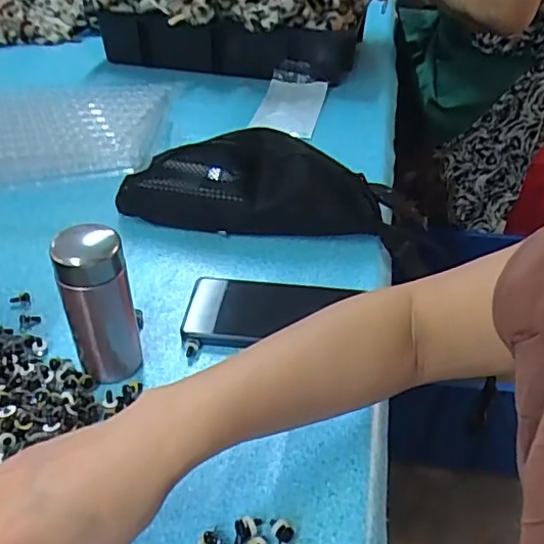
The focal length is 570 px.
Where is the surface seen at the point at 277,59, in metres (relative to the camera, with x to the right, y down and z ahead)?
(0.009, -0.340, 0.919)

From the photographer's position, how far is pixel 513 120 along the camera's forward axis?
135.5cm

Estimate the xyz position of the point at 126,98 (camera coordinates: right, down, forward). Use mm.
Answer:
(-189, -224, 743)

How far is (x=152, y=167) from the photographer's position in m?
0.63

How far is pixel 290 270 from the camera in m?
0.59

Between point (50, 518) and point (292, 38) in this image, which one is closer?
point (50, 518)

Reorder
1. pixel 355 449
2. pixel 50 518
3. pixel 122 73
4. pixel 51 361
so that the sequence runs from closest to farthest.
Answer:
pixel 50 518 < pixel 355 449 < pixel 51 361 < pixel 122 73

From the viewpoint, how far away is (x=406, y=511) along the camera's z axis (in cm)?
117.3

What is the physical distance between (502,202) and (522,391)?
4.042ft

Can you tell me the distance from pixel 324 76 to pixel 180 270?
537 mm

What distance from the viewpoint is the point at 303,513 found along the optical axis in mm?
386

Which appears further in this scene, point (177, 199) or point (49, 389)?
point (177, 199)

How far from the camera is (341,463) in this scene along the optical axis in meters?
0.42

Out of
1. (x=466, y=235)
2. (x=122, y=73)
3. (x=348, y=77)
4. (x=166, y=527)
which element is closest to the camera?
(x=166, y=527)

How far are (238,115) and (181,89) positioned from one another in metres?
0.10

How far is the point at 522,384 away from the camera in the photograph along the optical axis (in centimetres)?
33.3

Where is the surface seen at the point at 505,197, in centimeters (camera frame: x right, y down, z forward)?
(59.2, -18.8, 145.4)

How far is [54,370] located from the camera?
18.26 inches

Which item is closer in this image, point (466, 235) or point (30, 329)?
point (30, 329)

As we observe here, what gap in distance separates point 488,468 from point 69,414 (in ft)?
3.54

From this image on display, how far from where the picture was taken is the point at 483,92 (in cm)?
133.0

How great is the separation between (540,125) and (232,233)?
105.4 cm

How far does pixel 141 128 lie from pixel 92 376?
32.4 cm
